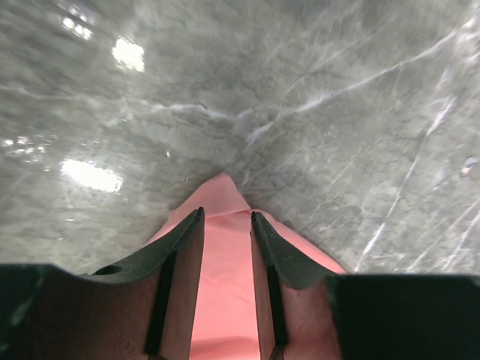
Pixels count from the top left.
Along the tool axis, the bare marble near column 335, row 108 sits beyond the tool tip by 9 centimetres.
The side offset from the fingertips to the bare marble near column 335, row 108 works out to 7 centimetres right.
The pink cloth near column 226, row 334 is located 15 centimetres from the end effector's fingertips.
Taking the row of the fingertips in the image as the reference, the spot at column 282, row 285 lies below it.
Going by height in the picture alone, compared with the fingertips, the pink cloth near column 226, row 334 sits lower.
